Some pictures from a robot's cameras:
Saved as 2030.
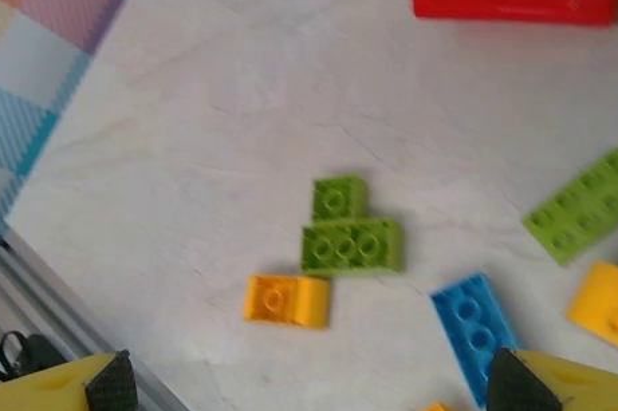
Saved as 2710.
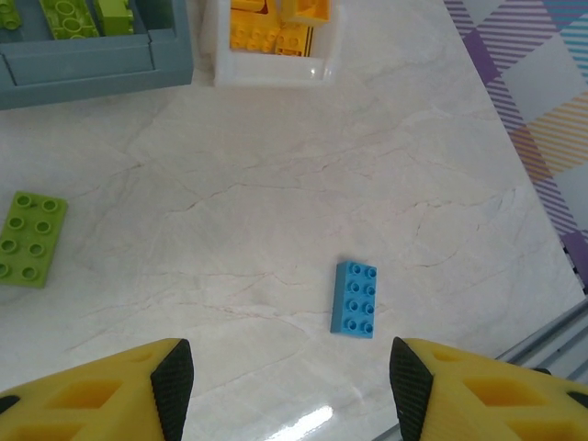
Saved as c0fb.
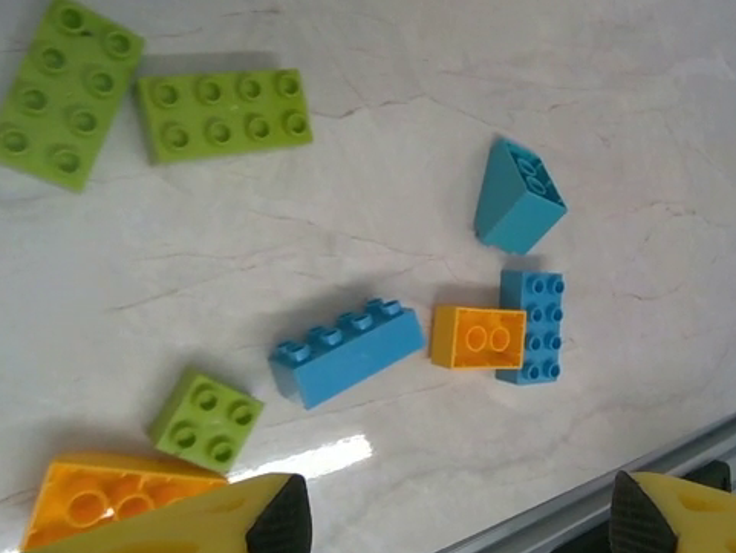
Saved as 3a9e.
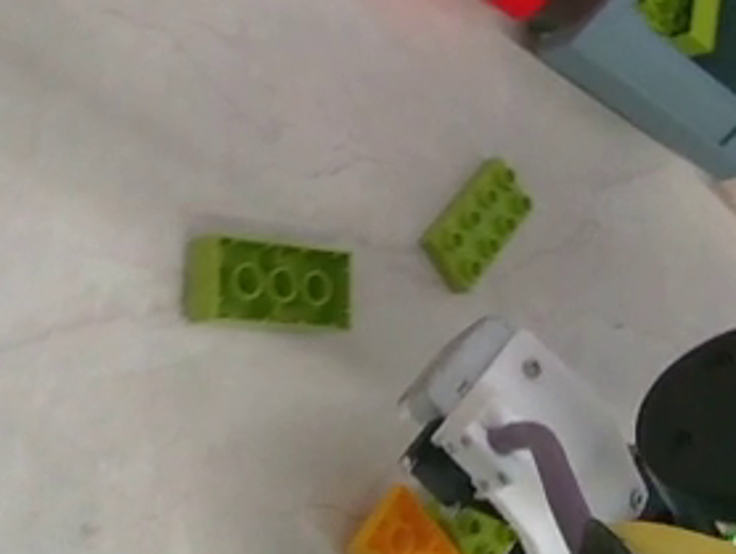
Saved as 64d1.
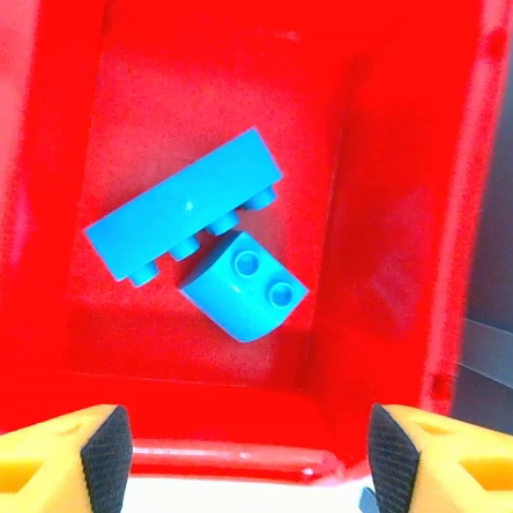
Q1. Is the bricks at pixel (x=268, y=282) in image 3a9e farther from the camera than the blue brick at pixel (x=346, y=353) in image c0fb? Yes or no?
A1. Yes.

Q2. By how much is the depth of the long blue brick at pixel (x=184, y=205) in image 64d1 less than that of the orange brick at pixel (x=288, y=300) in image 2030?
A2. 19.8 centimetres.

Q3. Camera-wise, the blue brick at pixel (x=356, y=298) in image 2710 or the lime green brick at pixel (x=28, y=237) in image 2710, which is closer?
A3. The lime green brick.

